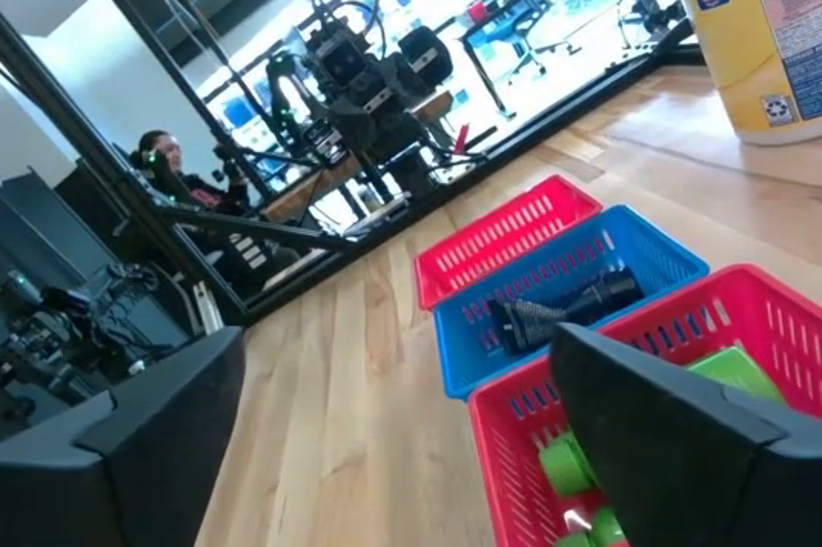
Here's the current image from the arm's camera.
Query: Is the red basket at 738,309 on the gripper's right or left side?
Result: Right.
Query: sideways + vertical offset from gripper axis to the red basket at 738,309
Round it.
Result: Right: 17 cm, then down: 5 cm.
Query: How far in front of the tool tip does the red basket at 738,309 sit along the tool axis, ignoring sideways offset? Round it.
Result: 12 cm.
